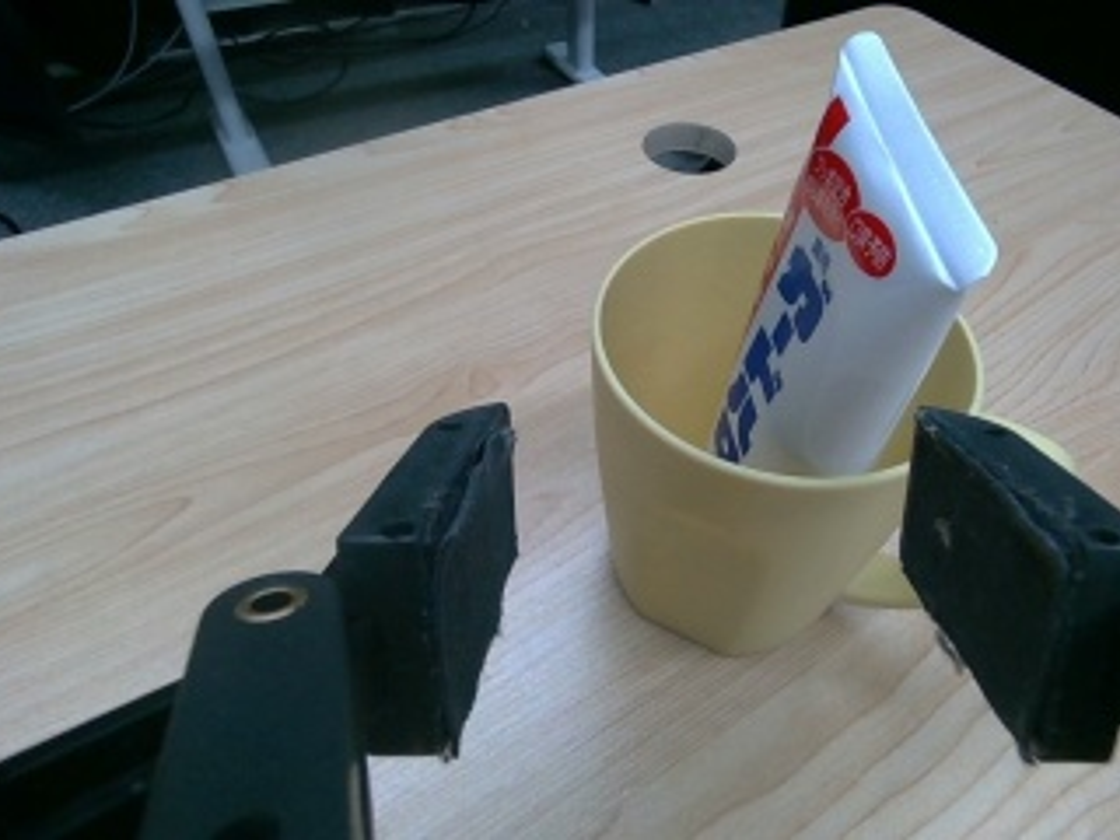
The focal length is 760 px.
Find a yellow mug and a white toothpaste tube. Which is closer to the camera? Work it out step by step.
Yellow mug: pixel (747, 544), depth ≈ 16.3 cm
White toothpaste tube: pixel (887, 250), depth ≈ 10.9 cm
Comparison: 10.9 < 16.3
Answer: white toothpaste tube
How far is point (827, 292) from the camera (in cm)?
12.6
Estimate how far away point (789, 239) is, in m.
0.14
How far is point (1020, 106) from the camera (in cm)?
45.0
